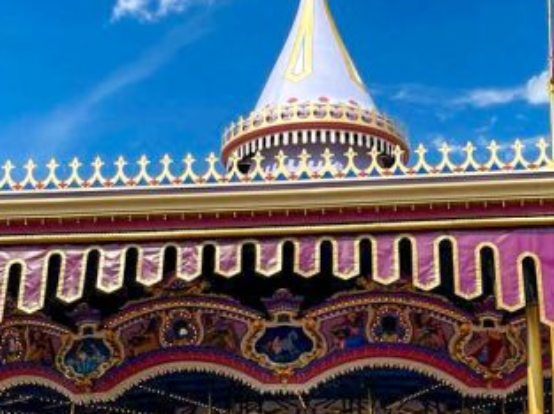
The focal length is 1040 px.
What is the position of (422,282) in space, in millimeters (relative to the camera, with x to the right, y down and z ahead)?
(1997, 1035, 14272)

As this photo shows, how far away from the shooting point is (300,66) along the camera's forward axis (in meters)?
22.8

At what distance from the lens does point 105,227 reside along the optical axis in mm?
15080

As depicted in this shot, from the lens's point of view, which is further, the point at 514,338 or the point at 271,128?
the point at 271,128

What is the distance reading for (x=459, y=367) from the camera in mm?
17329

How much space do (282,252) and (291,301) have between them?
6.54 ft

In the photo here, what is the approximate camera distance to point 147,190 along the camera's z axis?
1483cm

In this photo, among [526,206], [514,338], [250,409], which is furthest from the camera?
[250,409]

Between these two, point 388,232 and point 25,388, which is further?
point 25,388

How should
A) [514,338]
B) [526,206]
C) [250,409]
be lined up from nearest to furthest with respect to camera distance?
[526,206]
[514,338]
[250,409]

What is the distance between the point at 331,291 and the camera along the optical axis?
60.3 ft

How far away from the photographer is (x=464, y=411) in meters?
21.3

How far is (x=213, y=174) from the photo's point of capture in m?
14.9

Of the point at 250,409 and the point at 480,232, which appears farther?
the point at 250,409

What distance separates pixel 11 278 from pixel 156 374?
3340 mm

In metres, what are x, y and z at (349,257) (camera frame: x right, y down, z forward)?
(1.02, 0.71, 14.56)

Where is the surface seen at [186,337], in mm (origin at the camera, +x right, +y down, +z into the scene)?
(-1523, 2200, 17593)

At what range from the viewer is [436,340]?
17279 millimetres

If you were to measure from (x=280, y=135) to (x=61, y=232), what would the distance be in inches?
279

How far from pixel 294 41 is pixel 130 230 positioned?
32.8 ft

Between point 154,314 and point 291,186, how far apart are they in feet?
13.5

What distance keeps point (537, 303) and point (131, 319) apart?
677 cm

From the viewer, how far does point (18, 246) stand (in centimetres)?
1520
